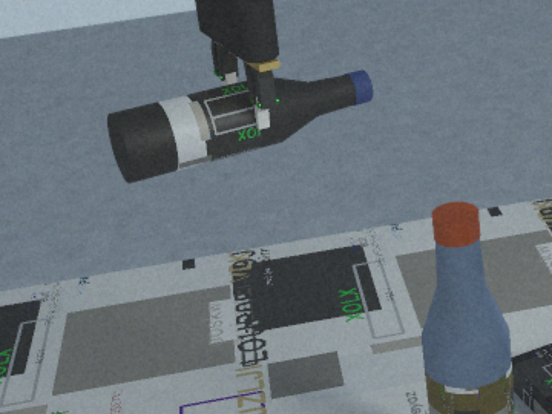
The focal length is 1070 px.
is the bottle @ (468, 374) closer than 0.4 metres to the camera
Answer:
No
How far off is the surface at (542, 316) from whoever took this picture?
Answer:
0.957 metres
Figure out the depth difference between the surface at (410, 391) and the closer surface at (506, 393)
Answer:
0.181 metres
